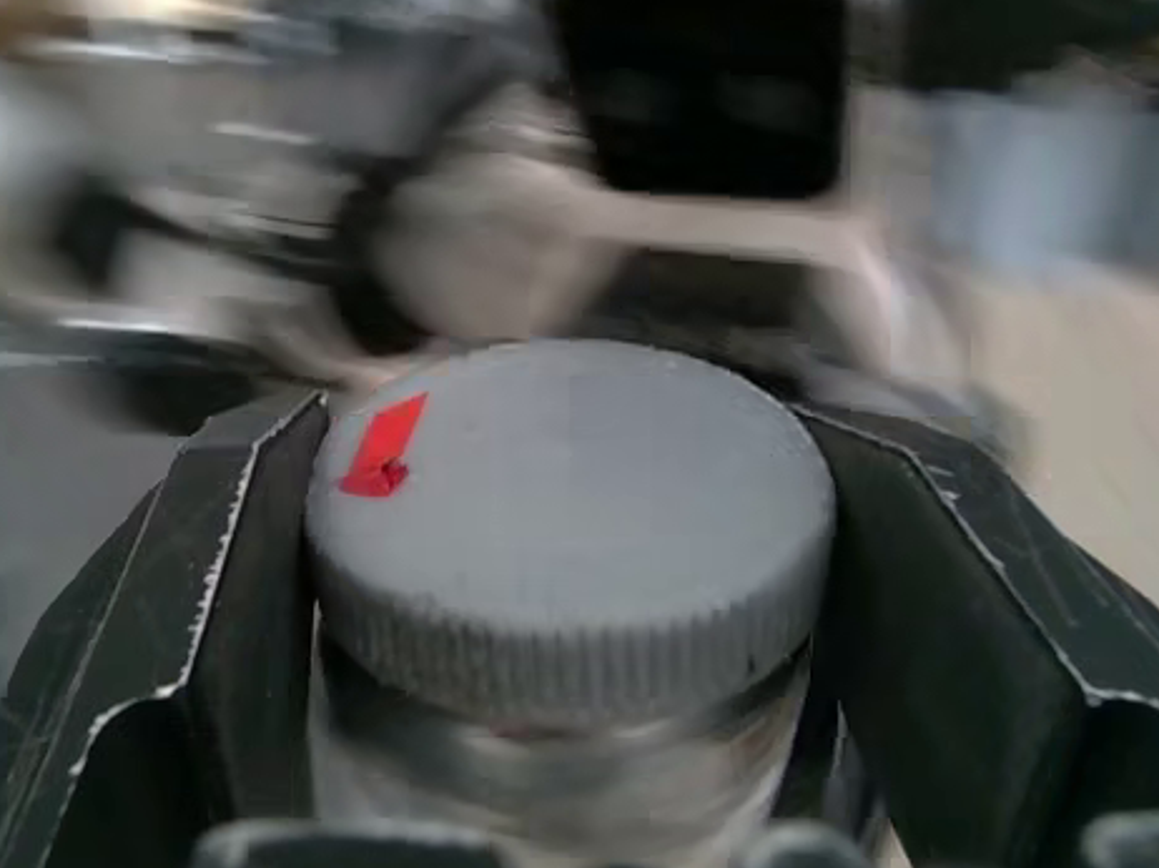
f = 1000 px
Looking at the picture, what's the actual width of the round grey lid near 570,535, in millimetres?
~42 millimetres

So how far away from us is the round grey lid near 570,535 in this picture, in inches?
~3.2 inches

